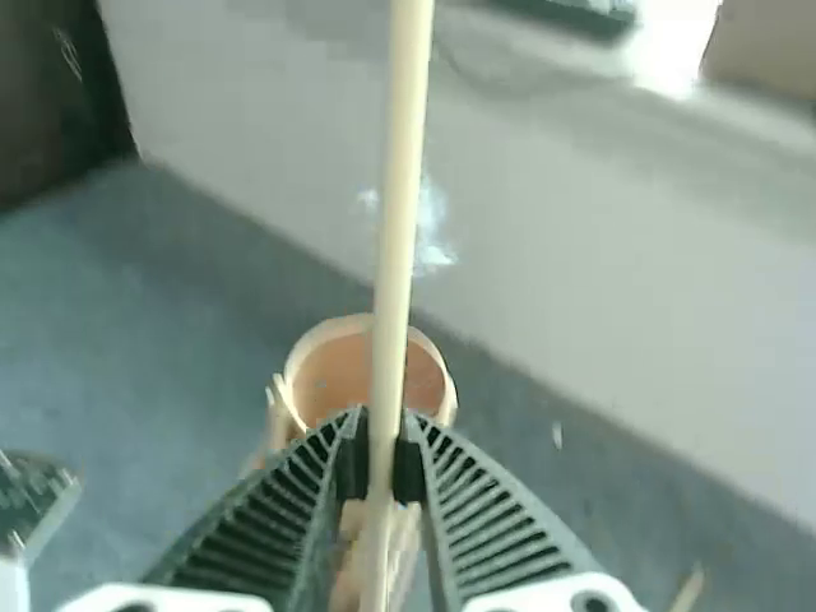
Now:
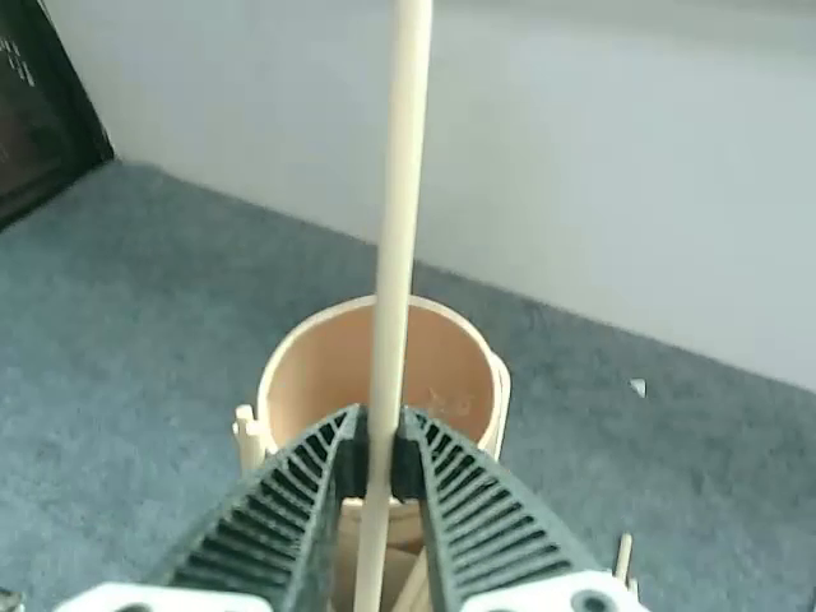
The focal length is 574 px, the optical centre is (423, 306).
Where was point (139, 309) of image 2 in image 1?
[144, 297]
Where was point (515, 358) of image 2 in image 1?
[462, 393]
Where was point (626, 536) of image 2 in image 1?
hidden
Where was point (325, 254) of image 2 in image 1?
[315, 278]
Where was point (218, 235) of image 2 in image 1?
[223, 244]
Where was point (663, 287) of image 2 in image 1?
[589, 355]
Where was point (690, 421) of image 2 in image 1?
[594, 466]
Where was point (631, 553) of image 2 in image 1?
hidden
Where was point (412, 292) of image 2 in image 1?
hidden
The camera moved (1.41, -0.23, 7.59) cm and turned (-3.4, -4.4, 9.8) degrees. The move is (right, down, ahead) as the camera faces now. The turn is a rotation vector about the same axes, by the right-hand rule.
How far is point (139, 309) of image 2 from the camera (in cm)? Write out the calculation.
Same point in image 1: (144, 297)
Lens distortion: small
Corrected for the turn = (144, 297) rotated by (3.4, 4.4, -9.8) degrees = (196, 306)
Disparity in x = 196 − 139 = 57 px
Pixels from centre = 196 − 423 = -227 px
Depth = (focal length × move right − pixels from centre × move ahead) / disparity = (574 × 1.41 − (-227) × 7.59) / 57 = (809.34 − (-1722.93)) / 57 = 2532.27 / 57 = 44.4 cm
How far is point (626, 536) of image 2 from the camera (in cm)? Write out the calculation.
Same point in image 1: hidden, so can't triangulate
Depth ≈ 32.1 cm
